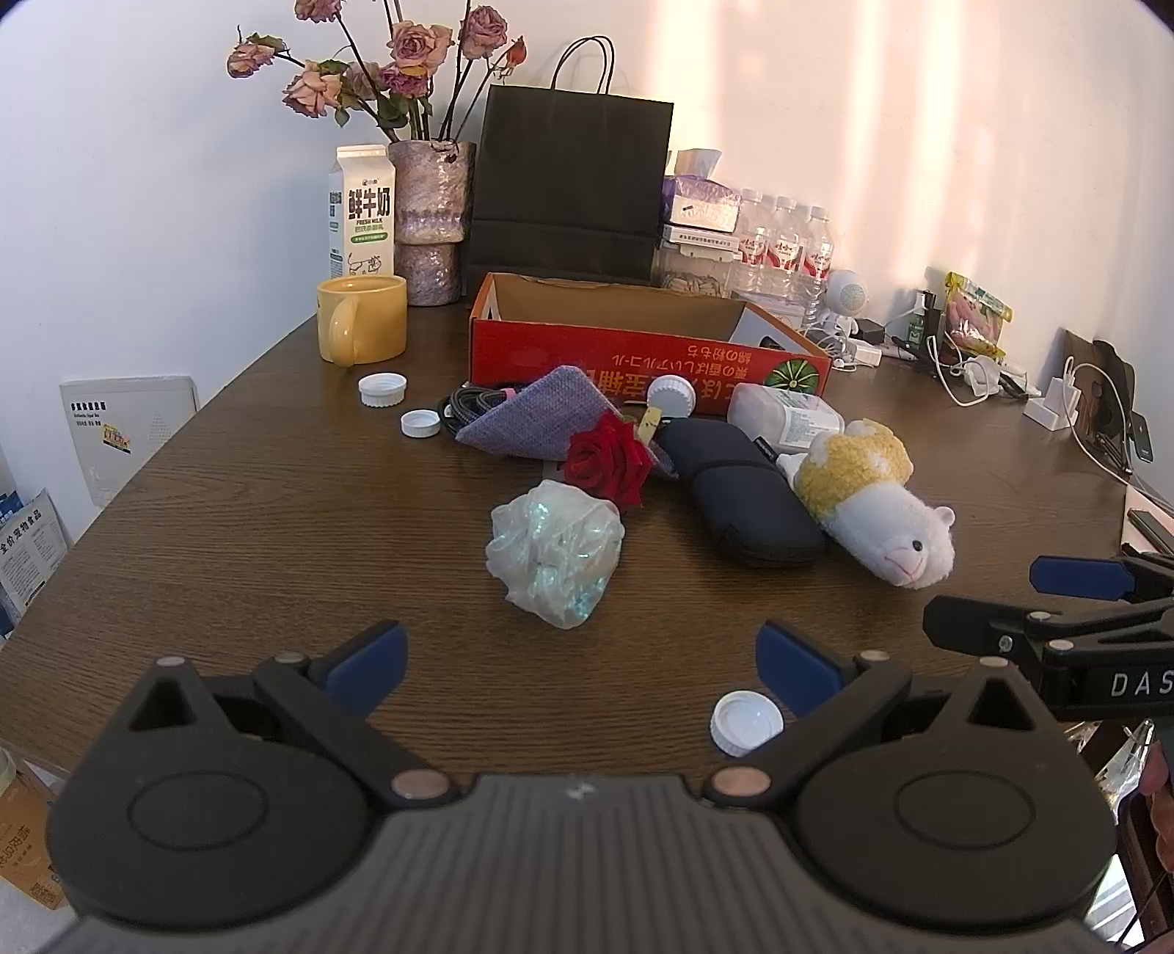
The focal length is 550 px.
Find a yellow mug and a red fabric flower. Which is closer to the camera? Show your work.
Yellow mug: pixel (360, 310), depth ≈ 48.2 cm
Red fabric flower: pixel (609, 465), depth ≈ 30.6 cm
Depths: 30.6 < 48.2
Closer: red fabric flower
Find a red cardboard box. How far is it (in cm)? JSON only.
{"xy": [625, 336], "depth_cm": 44.1}
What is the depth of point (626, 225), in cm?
69.3
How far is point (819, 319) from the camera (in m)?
0.861
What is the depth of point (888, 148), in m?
0.725
